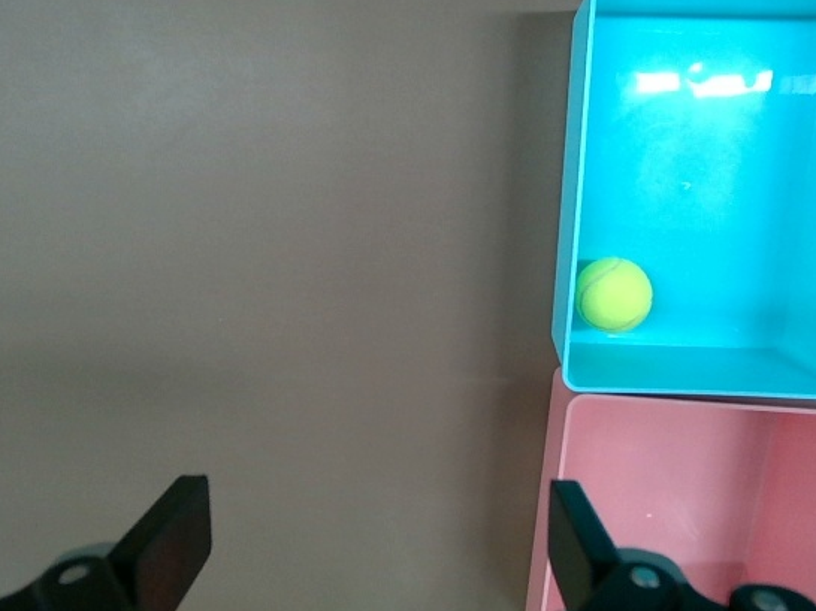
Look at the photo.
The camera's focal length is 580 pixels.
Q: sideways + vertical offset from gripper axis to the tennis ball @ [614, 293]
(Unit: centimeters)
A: It needs 17.5 cm to the right and 1.3 cm up.
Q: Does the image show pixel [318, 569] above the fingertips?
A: No.
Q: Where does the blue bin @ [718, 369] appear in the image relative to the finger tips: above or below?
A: In the image, the blue bin @ [718, 369] is above the finger tips.
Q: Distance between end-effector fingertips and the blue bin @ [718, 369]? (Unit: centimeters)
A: roughly 42.4 cm
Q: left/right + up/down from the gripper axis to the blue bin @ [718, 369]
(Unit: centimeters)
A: To center the blue bin @ [718, 369] on the tool axis, the gripper moves 26.8 cm to the right and 5.4 cm down.
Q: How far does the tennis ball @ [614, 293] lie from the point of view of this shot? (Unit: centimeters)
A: Maybe 48.3 cm.
